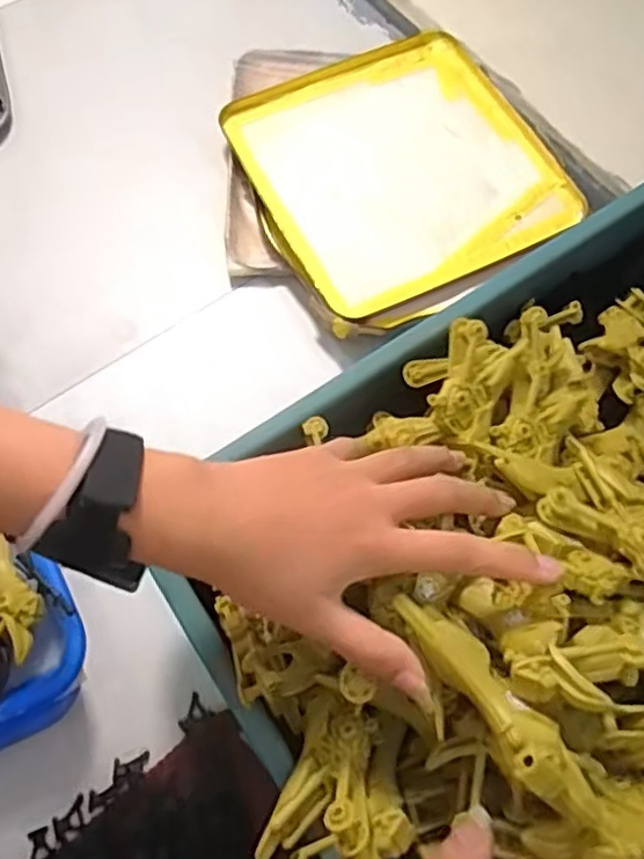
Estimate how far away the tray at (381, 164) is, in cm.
62.7
